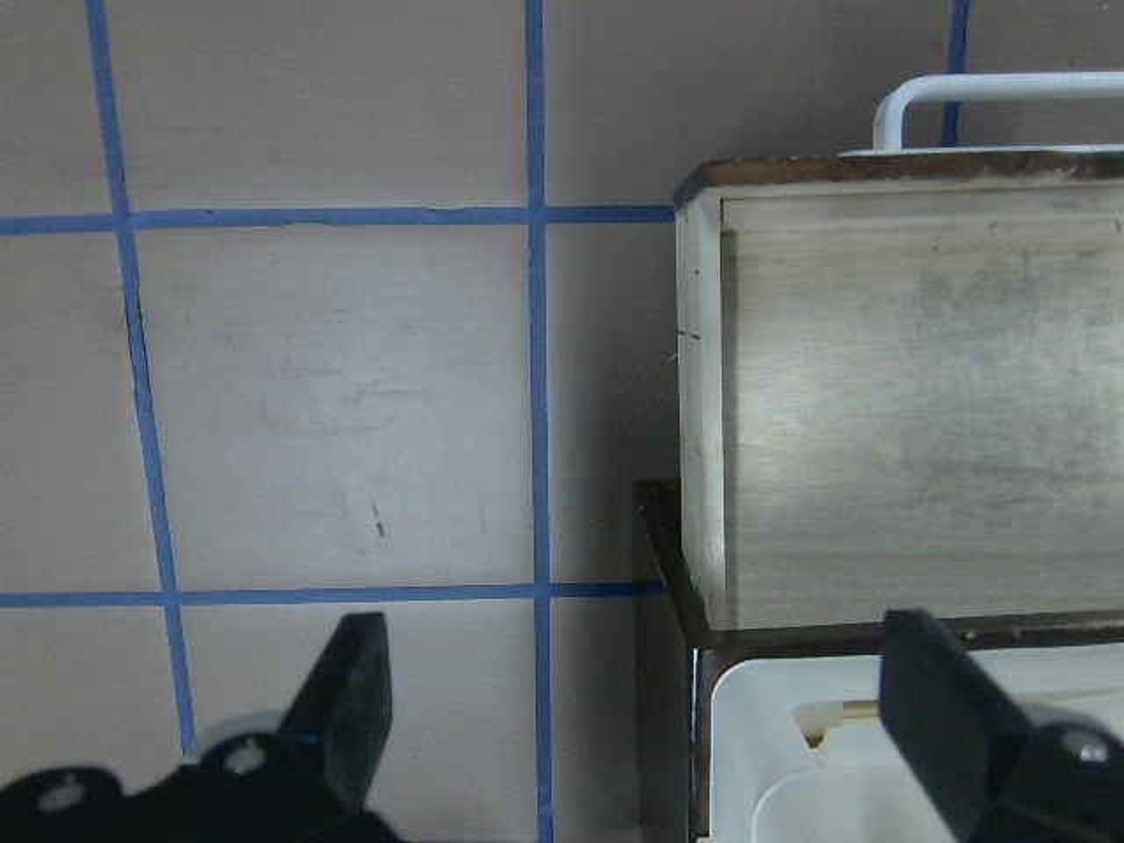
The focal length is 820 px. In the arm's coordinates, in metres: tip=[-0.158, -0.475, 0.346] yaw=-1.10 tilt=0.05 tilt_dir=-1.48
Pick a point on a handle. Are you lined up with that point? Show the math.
Handle: pixel (1082, 86)
Spot straight below the gripper: (583, 358)
Offset right in the picture ≈ 0.214 m
Offset up in the picture ≈ 0.130 m
Picture right, in the arm's axes = (cos(yaw), sin(yaw)) = (cos(-1.10), sin(-1.10)) = (0.454, -0.891)
Picture up, in the arm's axes = (-sin(yaw), cos(yaw)) = (0.891, 0.454)
Move = offset right × picture right + offset up × picture up = 0.214 × (0.454, -0.891) + 0.130 × (0.891, 0.454) = (0.213, -0.132) m
New position = tip + move = (-0.158, -0.475) + (0.213, -0.132) = (0.055, -0.607) m
Length of the move = √(0.213² + (-0.132)²) = 0.251 m
Lined up (within 0.02 m)? 0.251 ≥ 0.02, so no
